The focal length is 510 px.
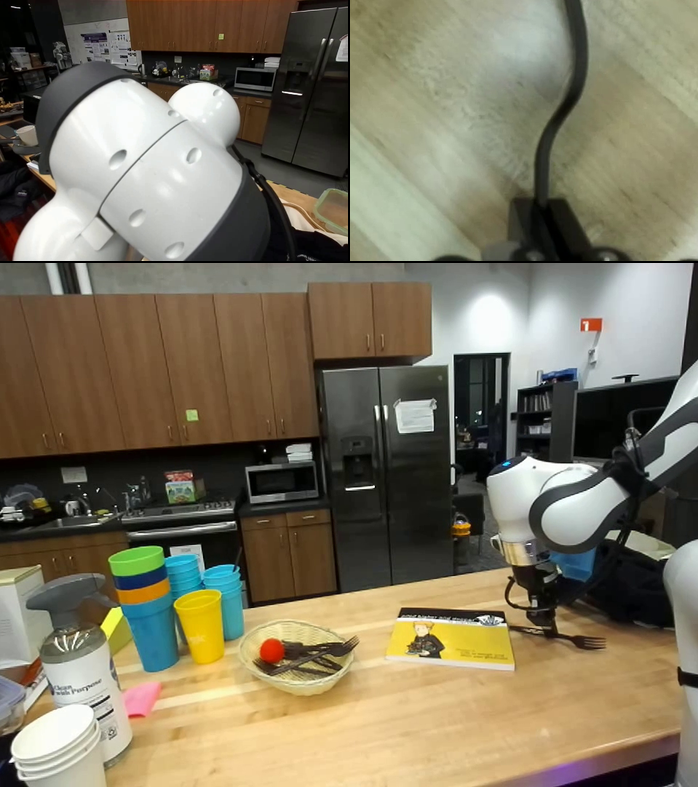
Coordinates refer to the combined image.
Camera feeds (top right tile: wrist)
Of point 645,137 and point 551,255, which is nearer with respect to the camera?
point 551,255

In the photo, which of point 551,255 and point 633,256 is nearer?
point 551,255

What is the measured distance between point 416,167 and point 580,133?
0.057m

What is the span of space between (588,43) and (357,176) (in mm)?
91

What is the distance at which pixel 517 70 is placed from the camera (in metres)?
0.173

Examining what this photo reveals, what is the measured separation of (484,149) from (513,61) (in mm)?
31

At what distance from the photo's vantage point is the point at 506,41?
0.565 feet

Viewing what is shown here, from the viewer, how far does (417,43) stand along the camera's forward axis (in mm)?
173

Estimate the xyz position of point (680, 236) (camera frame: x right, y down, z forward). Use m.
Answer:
(0.050, 0.035, 0.174)

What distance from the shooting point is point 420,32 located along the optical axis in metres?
0.173

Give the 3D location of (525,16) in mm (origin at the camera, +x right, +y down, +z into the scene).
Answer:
(0, -37, 172)

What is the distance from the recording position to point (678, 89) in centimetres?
17.2

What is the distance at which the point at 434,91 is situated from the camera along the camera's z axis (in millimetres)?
174

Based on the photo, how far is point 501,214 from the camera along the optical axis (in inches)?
6.91

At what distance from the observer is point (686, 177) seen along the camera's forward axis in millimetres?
173

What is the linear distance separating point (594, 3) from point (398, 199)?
0.300 feet
